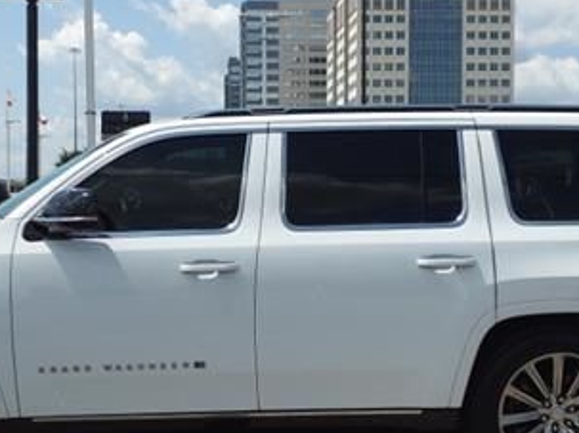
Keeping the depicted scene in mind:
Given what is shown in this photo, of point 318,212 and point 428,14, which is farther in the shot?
point 428,14

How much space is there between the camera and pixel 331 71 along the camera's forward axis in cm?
6962

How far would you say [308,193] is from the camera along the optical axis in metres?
4.80

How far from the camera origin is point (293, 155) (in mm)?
4835

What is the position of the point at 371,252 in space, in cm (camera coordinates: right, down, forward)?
(39, 17, 468)

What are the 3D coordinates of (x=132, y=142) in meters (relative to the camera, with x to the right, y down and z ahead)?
(-0.78, -0.37, 4.87)

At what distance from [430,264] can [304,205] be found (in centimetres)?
67

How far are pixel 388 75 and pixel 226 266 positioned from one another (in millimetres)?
72484

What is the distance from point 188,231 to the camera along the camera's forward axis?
4.73 m

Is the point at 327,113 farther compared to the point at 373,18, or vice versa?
the point at 373,18

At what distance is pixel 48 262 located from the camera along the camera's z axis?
462 cm

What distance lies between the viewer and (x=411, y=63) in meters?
75.0

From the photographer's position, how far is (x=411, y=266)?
4.68 metres

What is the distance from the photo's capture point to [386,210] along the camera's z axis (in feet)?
15.8

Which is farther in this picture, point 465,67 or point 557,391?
point 465,67

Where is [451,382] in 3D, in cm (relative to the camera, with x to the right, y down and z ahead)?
(78, 80, 473)

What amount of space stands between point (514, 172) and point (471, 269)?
1.86 feet

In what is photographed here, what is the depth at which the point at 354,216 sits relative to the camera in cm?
479

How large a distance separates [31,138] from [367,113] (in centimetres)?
1691

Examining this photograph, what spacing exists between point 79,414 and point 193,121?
1.55 m

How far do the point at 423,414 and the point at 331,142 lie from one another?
1.41m
